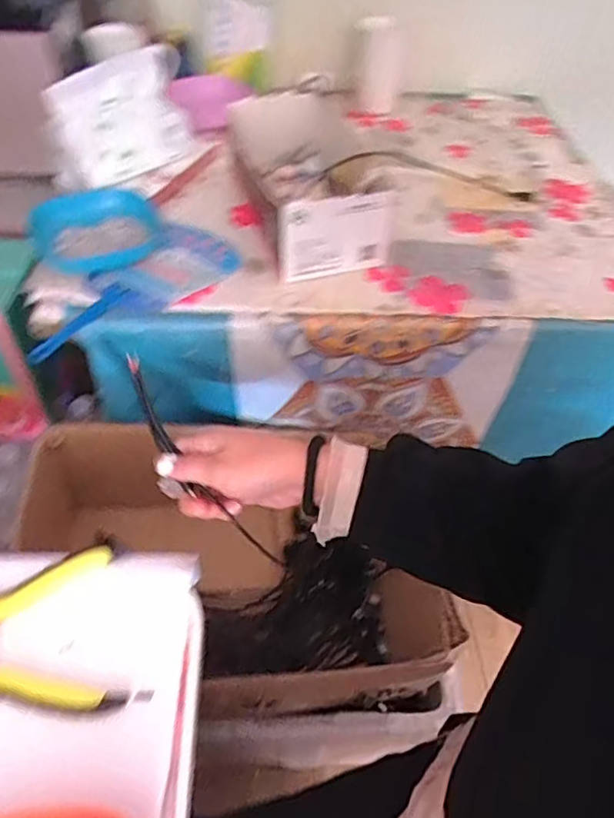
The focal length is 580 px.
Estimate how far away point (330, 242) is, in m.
0.605
